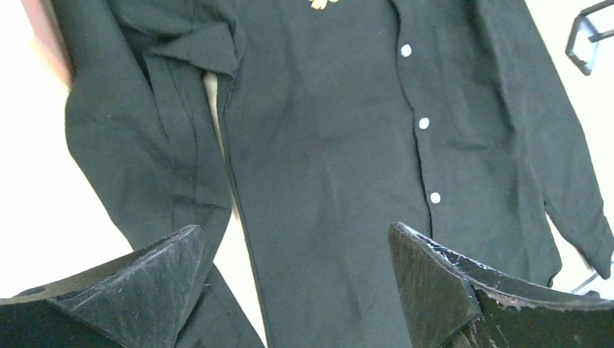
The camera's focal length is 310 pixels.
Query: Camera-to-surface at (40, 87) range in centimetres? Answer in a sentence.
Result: The range from the camera to the surface at (40, 87) is 18.9 centimeters.
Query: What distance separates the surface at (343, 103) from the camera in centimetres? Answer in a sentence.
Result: The distance from the camera to the surface at (343, 103) is 29.8 centimeters.
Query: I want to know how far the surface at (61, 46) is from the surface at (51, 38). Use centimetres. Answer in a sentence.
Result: Taking depth into account, the surface at (61, 46) and the surface at (51, 38) are 1.4 centimeters apart.
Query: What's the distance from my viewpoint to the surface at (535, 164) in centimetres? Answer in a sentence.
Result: Relative to the camera, the surface at (535, 164) sits at a depth of 43.9 centimeters.
